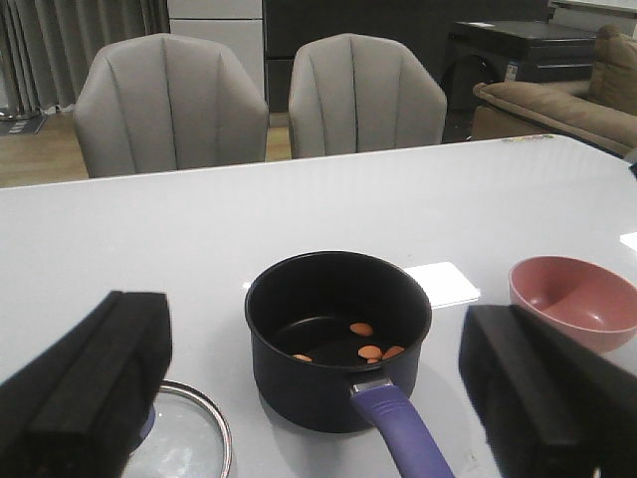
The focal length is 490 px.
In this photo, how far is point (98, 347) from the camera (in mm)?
88

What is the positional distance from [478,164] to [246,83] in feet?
2.135

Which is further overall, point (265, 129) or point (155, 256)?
point (265, 129)

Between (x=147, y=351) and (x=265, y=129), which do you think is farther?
(x=265, y=129)

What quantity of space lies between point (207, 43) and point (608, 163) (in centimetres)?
100.5

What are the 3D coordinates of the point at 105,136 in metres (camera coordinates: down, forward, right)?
(-0.193, 1.187, -0.518)

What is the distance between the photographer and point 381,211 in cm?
78.5

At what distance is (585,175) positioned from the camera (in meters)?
0.936

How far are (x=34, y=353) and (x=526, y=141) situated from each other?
3.279ft

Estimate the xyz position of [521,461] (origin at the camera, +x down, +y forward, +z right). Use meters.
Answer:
(0.039, 0.079, 0.032)

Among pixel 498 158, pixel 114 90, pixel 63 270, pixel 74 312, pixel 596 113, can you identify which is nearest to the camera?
pixel 74 312

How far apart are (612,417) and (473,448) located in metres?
0.386

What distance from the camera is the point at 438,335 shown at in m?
0.529

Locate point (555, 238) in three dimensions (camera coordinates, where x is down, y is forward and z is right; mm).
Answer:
(32, 726, 349)

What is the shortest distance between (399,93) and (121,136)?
0.769 metres

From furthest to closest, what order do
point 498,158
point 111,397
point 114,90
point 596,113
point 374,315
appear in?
point 596,113 > point 114,90 > point 498,158 > point 374,315 > point 111,397

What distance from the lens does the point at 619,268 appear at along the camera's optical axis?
2.160 feet

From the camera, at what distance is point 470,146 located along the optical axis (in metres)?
1.055

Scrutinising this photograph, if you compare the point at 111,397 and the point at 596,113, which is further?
the point at 596,113

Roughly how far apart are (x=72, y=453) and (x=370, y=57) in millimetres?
1441

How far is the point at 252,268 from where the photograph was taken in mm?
636

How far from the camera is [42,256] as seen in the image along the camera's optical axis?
649 millimetres

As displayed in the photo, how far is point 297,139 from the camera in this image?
1303 mm
